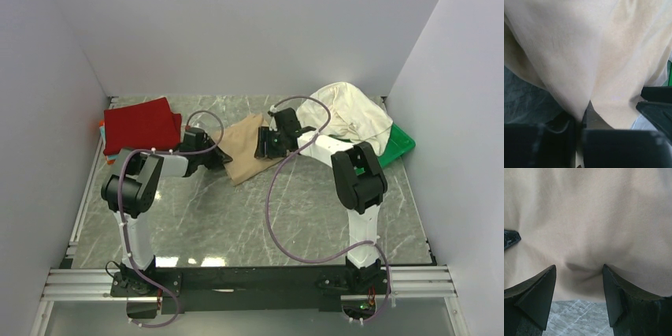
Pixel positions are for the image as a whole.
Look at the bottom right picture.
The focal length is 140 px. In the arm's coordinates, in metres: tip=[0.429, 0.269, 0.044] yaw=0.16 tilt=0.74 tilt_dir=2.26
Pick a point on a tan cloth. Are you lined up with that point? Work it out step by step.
Tan cloth: pixel (585, 213)
Spot straight below the gripper: (584, 264)
Gap right in the image: about 0.001 m
Gap up in the image: about 0.057 m
Image right, in the arm's axes = (cos(yaw), sin(yaw)) = (cos(0.16), sin(0.16)) = (0.987, 0.159)
Image up, in the arm's axes = (-sin(yaw), cos(yaw)) = (-0.159, 0.987)
Move = gap right * image right + gap up * image up = 0.001 * (0.987, 0.159) + 0.057 * (-0.159, 0.987) = (-0.008, 0.056) m
New position = tip + move = (0.429, 0.269) + (-0.008, 0.056) = (0.421, 0.325) m
Distance to move = sqrt((-0.008)^2 + 0.056^2) = 0.057 m
Lined up (within 0.02 m)? 0.057 >= 0.02, so no
